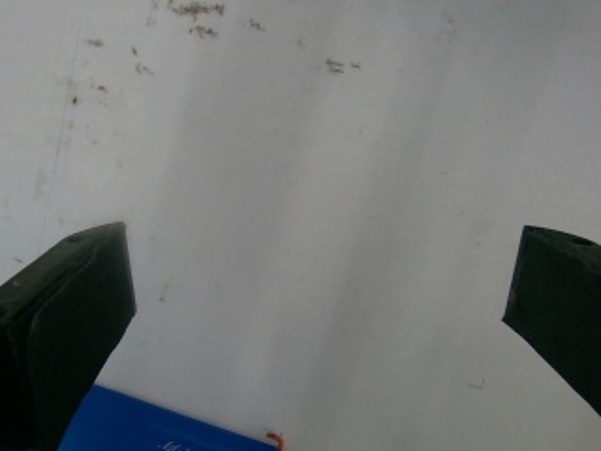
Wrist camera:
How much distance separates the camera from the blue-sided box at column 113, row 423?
19.4 cm
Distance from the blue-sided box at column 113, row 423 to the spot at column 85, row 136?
14.7 cm
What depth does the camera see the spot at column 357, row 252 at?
19.9 cm
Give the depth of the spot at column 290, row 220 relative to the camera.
20.1 cm
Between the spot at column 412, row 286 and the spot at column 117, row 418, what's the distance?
15.9 cm
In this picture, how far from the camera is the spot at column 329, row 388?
20.4 cm
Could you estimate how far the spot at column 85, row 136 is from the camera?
21.0 cm
